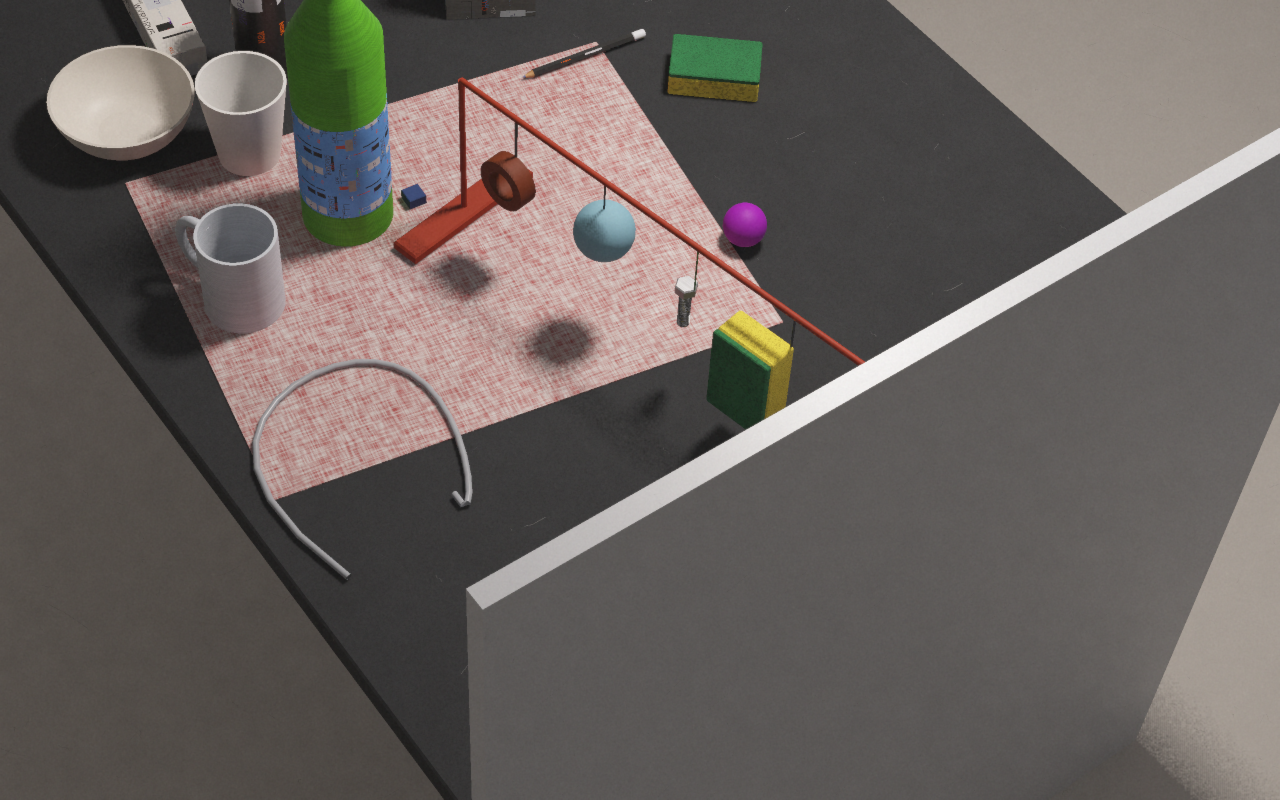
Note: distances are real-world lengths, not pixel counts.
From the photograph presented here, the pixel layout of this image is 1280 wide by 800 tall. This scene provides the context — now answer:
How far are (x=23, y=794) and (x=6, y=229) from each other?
0.88 meters

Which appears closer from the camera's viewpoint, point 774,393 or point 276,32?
point 774,393

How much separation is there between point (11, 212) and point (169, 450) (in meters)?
0.76

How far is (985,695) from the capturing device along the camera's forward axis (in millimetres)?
2293

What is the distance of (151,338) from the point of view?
2.13 m

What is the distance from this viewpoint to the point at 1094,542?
218.2cm

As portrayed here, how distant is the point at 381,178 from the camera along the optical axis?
216.3cm

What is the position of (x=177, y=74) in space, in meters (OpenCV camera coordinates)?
(-0.459, -0.323, 2.286)

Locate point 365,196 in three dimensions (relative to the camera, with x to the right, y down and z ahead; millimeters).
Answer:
(-258, -191, 2161)

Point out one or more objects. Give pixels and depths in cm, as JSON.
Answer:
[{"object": "pencil", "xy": [586, 53], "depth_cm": 237.5}, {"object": "sponge", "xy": [748, 371], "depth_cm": 197.8}]

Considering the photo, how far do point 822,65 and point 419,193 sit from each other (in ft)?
1.50

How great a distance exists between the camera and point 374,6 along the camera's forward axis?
95.19 inches

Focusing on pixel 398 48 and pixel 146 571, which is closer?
pixel 398 48

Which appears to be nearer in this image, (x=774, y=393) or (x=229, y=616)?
(x=774, y=393)

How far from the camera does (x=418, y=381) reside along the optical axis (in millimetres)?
2104

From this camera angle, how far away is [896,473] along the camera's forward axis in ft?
5.88

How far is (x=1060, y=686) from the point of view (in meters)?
2.42

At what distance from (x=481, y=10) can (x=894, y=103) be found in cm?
44.1
